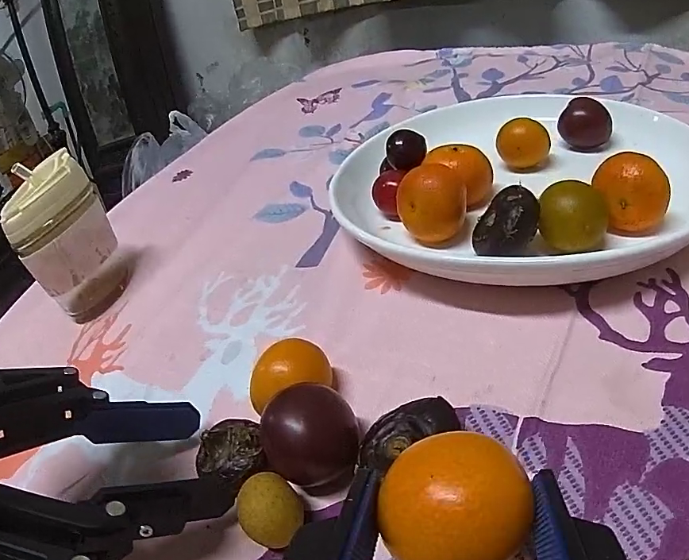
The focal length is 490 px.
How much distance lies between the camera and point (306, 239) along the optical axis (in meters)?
0.33

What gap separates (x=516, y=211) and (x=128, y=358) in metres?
0.24

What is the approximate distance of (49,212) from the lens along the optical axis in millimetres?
307

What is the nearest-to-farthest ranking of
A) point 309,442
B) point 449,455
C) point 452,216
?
point 449,455, point 309,442, point 452,216

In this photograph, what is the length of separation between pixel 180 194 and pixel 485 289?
35.4 cm

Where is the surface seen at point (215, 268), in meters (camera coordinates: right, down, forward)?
(-0.091, -0.010, 0.338)

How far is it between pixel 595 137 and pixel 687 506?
0.892 feet

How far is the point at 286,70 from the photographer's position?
4.174 ft

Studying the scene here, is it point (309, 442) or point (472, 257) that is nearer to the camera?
point (309, 442)

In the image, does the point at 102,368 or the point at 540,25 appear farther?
the point at 540,25

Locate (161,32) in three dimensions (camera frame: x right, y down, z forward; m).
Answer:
(-0.660, -0.848, 1.436)

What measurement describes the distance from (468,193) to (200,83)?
1.55 m

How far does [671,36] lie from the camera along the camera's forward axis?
753mm

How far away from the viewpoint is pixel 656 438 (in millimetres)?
142

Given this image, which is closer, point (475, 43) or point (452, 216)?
point (452, 216)

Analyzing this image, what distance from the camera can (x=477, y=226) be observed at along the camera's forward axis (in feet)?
0.79

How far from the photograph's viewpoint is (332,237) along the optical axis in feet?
1.05

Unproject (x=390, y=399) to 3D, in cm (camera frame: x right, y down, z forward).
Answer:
(1.9, 5.0, 19.9)

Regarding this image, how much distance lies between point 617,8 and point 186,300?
98.1 centimetres

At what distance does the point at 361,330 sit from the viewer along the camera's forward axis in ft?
0.79

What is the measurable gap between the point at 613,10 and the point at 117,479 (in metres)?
1.09

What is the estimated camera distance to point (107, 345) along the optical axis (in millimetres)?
309

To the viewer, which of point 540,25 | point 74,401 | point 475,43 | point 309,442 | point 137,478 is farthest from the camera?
point 475,43
